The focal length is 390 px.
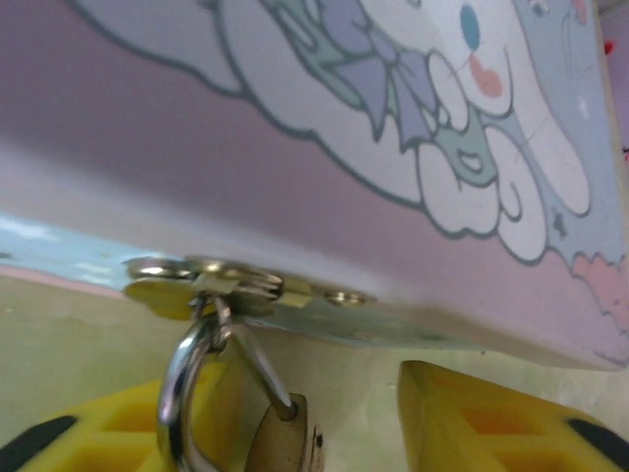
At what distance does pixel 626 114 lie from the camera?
0.528 m

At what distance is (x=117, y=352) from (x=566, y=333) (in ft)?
0.292

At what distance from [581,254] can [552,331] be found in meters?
0.023

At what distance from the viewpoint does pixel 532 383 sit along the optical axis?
207 millimetres

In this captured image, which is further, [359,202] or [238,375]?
[238,375]

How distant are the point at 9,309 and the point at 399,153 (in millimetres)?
81

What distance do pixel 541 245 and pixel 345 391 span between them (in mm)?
85

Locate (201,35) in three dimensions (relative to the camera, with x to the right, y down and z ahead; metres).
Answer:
(-0.009, -0.015, 0.029)

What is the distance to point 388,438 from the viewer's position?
13.3 centimetres

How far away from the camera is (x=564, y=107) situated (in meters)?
0.082

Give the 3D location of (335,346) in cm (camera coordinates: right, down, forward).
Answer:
(0.7, 3.6, 12.6)

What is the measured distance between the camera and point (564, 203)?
0.234 feet

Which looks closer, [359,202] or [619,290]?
[359,202]

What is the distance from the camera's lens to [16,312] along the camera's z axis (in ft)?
0.251

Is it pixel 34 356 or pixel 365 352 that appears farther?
pixel 365 352

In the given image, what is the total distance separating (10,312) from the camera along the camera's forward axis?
76 mm

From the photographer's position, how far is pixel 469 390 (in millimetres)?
74

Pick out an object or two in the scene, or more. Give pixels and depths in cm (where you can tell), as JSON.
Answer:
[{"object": "tin", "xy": [413, 129], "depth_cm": 4.4}, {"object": "padlock", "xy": [286, 441]}]
